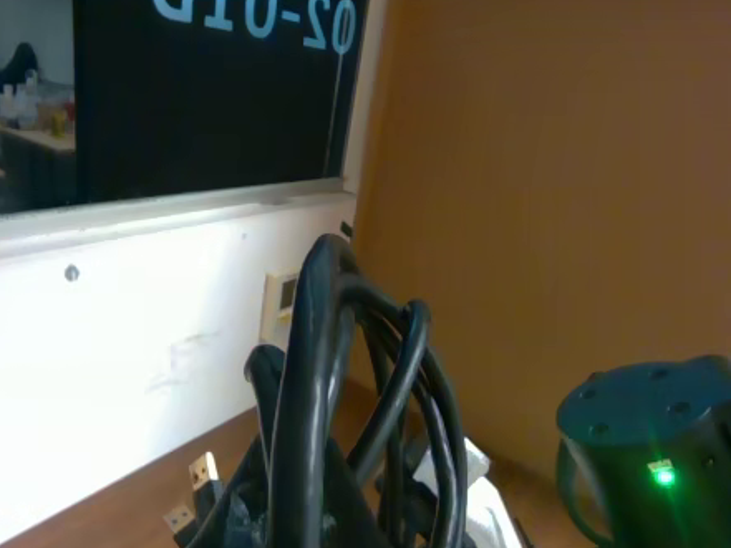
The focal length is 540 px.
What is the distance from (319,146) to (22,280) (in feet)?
1.88

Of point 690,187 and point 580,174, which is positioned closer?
point 690,187

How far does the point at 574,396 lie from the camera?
0.790 ft

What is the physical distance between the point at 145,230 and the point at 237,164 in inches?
8.53

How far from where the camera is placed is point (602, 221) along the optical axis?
2.704 ft

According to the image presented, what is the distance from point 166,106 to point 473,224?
522 millimetres

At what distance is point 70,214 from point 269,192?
0.34 m

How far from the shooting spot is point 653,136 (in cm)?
77.0

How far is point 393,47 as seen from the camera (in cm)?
93.9

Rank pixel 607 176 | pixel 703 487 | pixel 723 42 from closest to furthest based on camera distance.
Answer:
pixel 703 487 → pixel 723 42 → pixel 607 176

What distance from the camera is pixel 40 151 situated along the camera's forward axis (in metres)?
0.55

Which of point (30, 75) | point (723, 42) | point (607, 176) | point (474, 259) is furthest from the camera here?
point (474, 259)

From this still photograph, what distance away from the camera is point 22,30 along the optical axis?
49.6 cm

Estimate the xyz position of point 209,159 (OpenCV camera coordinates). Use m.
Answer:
(-0.227, -0.166, 0.760)

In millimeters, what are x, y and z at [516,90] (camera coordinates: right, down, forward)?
(226, -280, 848)

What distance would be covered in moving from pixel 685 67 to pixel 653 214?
0.629 feet

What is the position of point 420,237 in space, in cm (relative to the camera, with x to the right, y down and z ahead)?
(9.4, -6.5, 98.1)

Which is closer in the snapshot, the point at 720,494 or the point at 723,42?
the point at 720,494

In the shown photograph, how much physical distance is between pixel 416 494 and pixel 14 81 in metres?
0.54

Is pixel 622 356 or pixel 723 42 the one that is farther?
pixel 622 356

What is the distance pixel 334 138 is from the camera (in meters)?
1.00

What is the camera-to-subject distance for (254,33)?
2.465 feet

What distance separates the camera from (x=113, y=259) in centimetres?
61.4
